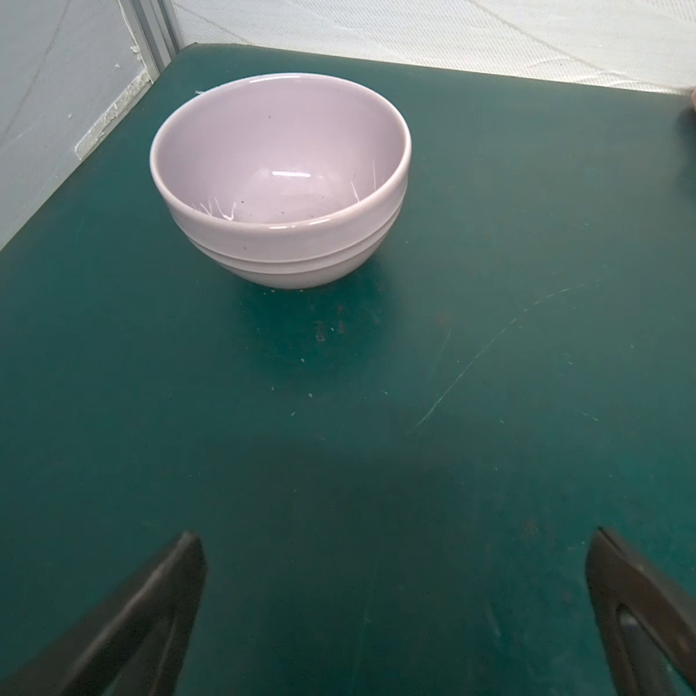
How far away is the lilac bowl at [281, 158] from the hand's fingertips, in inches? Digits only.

8.3

